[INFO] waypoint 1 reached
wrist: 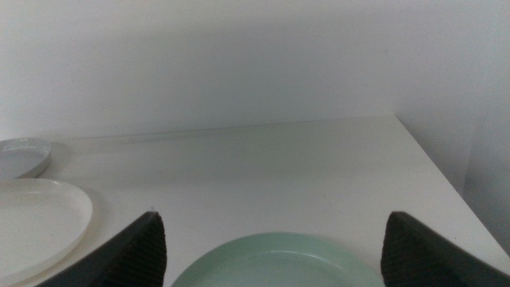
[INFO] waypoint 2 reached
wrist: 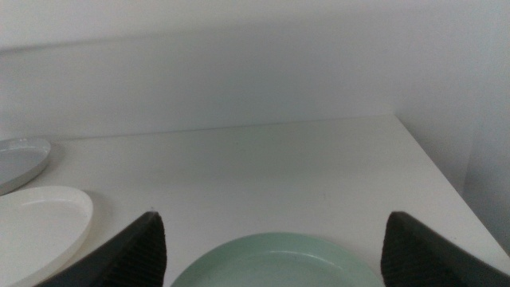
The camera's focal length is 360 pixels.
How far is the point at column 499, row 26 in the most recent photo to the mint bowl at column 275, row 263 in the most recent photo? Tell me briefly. I get 51.5 cm.
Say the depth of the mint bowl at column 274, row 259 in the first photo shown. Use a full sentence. The mint bowl at column 274, row 259 in the first photo shown sits about 35.1 cm away.
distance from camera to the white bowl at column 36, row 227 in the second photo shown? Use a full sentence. The camera is 43.4 cm from the white bowl at column 36, row 227 in the second photo shown.
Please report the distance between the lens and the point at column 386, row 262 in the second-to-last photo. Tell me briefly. 11.5 cm from the camera.
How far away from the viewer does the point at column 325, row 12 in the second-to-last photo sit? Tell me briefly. Around 56.8 cm.
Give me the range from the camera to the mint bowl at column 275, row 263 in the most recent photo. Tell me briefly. That's 34.5 cm.
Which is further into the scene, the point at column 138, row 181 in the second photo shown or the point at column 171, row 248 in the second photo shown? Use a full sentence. The point at column 138, row 181 in the second photo shown is further.
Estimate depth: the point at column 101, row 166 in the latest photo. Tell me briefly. It's about 57.0 cm away.
